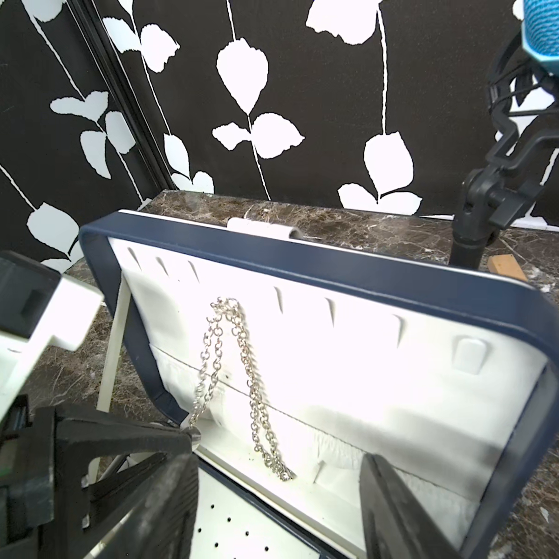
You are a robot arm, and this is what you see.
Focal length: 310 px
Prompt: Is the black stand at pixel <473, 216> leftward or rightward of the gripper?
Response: right

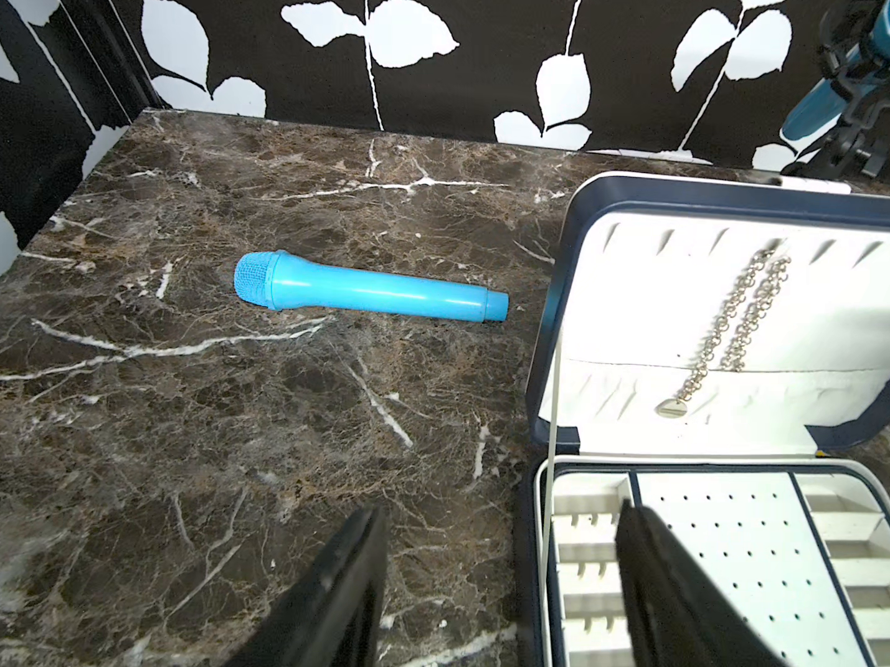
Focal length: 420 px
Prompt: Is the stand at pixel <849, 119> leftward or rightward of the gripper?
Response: right

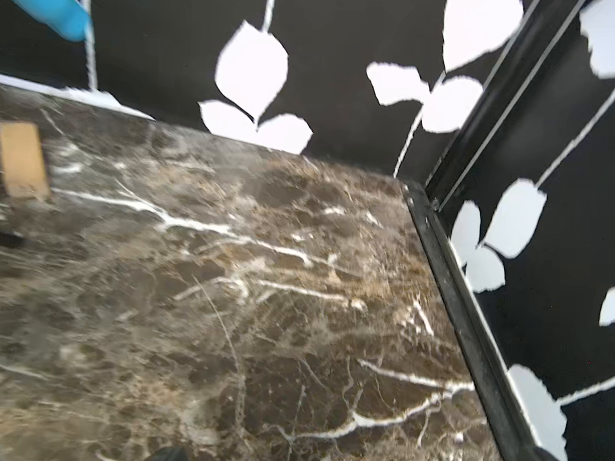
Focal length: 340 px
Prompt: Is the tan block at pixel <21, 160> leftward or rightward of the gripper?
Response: left

